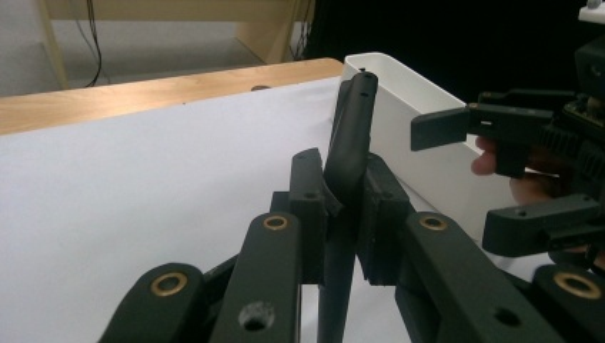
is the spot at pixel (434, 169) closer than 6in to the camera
no
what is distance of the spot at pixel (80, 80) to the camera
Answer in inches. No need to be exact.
around 58in
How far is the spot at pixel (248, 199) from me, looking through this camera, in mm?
around 321mm
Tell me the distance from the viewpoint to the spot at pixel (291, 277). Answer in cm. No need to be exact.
around 5cm
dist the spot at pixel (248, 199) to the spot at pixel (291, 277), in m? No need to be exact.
around 0.27m
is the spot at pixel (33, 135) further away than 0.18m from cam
yes
